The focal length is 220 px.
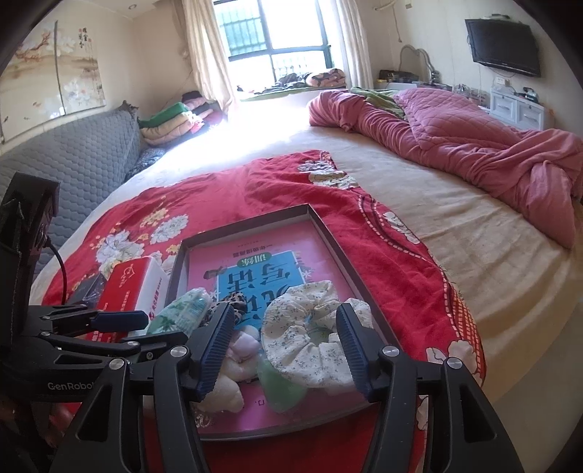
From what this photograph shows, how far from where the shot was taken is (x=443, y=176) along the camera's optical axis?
43.6cm

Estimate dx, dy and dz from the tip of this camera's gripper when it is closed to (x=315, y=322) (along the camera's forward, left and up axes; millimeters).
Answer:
(49, -22, -24)

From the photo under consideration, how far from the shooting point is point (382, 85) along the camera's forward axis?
219.2 centimetres

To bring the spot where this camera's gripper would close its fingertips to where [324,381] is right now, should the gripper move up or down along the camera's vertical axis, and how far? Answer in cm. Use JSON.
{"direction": "down", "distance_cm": 4.8}

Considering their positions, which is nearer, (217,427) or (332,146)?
(217,427)

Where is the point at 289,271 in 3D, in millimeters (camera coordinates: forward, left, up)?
(293, -2, -29)

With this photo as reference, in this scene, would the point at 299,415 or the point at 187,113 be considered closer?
the point at 299,415

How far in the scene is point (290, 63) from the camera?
261.4 cm

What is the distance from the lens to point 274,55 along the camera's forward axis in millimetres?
2487

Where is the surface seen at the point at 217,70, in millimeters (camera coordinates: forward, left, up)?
(1865, 791, 2041)

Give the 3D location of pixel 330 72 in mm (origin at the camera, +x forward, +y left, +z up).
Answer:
(2218, -565, 2304)

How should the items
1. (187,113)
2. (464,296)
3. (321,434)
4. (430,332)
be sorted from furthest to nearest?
(187,113)
(464,296)
(430,332)
(321,434)

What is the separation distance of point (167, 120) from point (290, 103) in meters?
1.591

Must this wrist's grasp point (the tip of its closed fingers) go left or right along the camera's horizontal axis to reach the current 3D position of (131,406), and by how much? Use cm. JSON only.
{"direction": "left", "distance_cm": 5.8}

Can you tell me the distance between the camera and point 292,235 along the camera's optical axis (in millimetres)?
348

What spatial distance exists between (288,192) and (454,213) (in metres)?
0.328

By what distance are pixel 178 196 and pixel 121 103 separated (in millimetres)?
1980

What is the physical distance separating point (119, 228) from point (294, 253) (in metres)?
0.572

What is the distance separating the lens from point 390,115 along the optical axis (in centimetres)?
66.2

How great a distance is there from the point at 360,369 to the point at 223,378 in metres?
0.130

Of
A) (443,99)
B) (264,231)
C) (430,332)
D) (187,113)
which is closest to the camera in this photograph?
(430,332)

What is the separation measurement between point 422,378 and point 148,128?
220.5 centimetres

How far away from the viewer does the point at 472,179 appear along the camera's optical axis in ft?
1.227

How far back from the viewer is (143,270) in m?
0.225

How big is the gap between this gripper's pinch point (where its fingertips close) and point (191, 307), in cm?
9.9

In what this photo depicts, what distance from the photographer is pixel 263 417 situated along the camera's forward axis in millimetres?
156

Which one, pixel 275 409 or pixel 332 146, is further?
pixel 332 146
